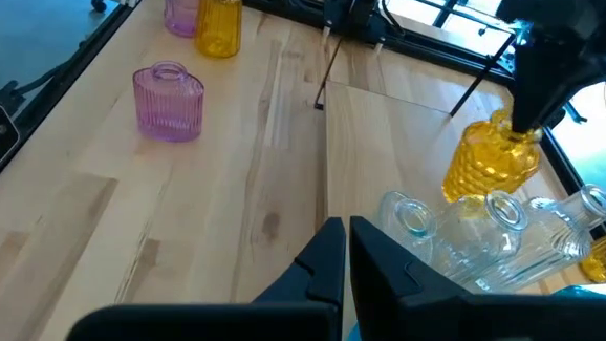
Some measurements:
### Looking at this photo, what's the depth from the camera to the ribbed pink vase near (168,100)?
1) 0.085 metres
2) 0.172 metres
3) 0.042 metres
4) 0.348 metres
4

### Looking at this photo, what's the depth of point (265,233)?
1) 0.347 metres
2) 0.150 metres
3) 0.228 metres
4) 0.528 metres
1

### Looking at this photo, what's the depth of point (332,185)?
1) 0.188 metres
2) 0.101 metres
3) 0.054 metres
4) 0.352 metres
4

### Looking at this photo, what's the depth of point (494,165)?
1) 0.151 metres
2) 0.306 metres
2

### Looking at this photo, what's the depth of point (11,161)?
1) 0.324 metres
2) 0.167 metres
1

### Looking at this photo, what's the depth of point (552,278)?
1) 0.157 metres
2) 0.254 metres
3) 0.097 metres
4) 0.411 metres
4

